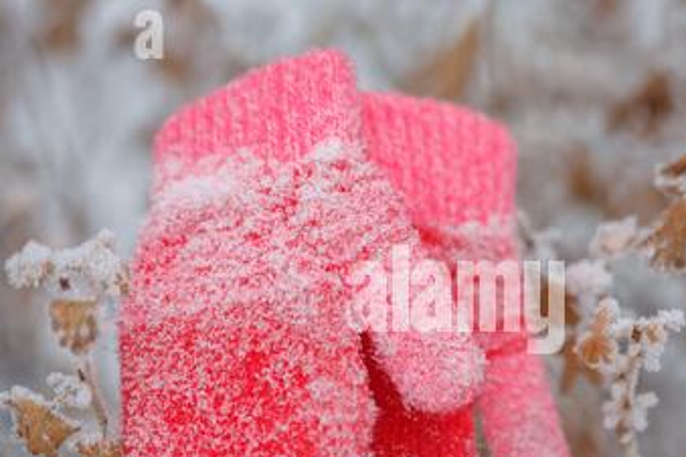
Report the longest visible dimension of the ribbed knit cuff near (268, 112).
6.2 cm
